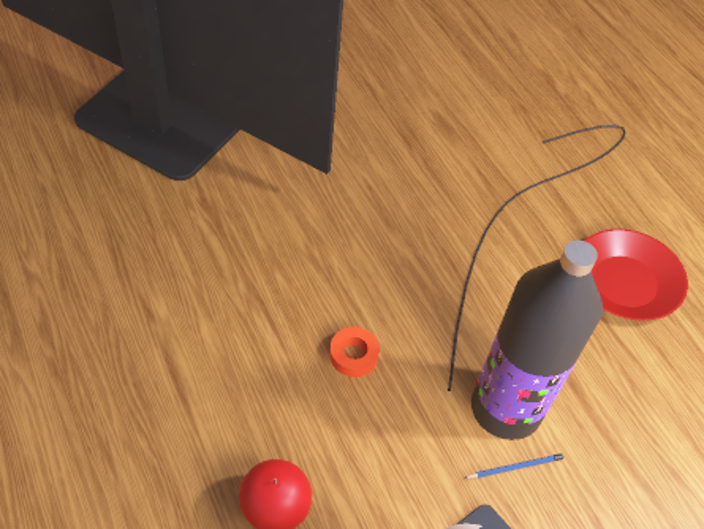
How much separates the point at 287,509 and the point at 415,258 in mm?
421

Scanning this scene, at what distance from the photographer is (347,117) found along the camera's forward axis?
1.357 m

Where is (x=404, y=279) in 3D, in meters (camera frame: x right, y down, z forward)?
(0.069, 0.021, 1.186)

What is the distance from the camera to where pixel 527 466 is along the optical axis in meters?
1.034

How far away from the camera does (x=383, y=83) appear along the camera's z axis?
1.407 metres

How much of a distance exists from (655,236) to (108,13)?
81.6 cm

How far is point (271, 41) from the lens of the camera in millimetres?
1070

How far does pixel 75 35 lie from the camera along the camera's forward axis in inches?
50.89

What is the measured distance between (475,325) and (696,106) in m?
0.563

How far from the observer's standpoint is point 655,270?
1.217 m

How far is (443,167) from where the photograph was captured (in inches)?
51.59

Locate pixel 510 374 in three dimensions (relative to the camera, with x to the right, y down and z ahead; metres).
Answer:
(0.169, 0.118, 0.953)

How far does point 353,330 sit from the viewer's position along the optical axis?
3.641ft

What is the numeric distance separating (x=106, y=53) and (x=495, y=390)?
0.740 metres
